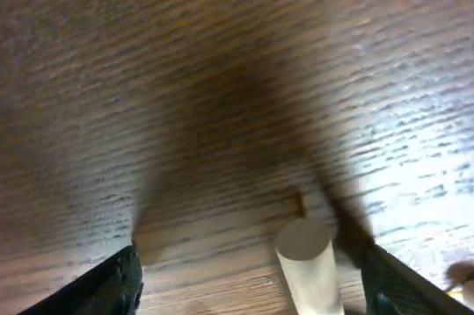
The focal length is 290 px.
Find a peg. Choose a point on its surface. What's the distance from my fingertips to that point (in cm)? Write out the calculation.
Where the fingertips would meet: pixel (243, 261), depth ≈ 9.5 cm
Peg: pixel (310, 262), depth ≈ 7.7 cm
Forward = object depth − fingertip depth = 7.7 − 9.5 = -1.8 cm
Right of the fingertips ≈ 1.8 cm
Down from the fingertips ≈ -0.6 cm
Distance = √(forward² + right² + down²) = √((-1.8)² + 1.8² + (-0.6)²) = 2.6 cm
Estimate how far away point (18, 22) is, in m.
0.065
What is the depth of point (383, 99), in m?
0.072
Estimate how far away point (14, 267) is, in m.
0.102
